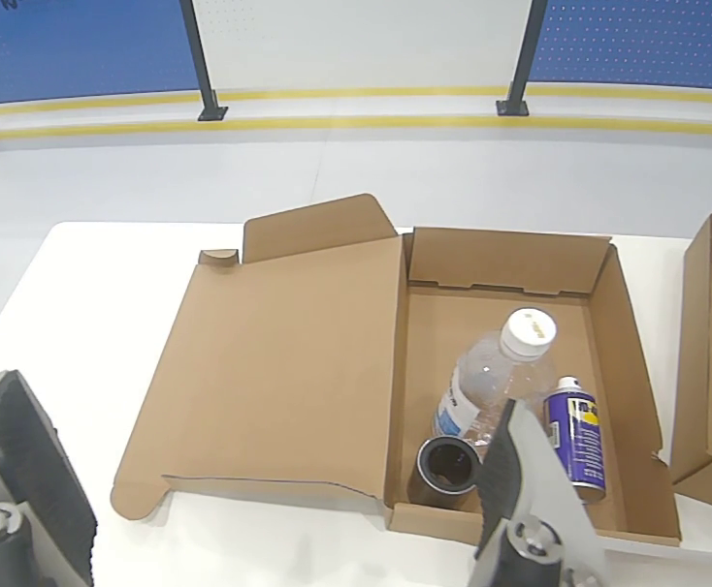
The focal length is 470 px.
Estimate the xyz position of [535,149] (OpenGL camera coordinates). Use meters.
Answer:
(0.751, 0.599, -2.239)

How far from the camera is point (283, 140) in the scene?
2.33m

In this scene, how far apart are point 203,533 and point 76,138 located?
8.874ft

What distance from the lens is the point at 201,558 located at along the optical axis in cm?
37.0

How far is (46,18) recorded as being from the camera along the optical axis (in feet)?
7.43

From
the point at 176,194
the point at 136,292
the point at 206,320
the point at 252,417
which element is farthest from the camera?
the point at 176,194

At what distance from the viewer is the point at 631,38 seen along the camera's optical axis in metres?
2.29

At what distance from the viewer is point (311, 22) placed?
2286mm

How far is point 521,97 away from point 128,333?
7.776ft

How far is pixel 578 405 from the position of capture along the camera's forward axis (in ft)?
1.43

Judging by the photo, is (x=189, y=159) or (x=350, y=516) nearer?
(x=350, y=516)

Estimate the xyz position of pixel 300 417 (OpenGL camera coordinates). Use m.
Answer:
(-0.050, -0.115, -0.420)

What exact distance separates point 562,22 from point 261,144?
1.36 metres

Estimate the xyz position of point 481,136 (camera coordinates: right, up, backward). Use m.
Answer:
(0.543, 0.686, -2.314)

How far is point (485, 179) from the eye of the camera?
2.09 metres

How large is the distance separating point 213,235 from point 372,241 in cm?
23.9

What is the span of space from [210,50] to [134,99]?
559 mm

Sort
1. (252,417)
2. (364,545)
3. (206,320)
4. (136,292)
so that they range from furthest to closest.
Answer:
(136,292) → (206,320) → (252,417) → (364,545)

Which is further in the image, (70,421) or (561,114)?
(561,114)

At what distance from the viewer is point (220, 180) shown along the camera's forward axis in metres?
2.12

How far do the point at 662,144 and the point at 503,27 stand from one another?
83.4cm

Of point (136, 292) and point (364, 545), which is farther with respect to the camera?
point (136, 292)

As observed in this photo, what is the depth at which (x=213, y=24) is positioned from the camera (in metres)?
2.29
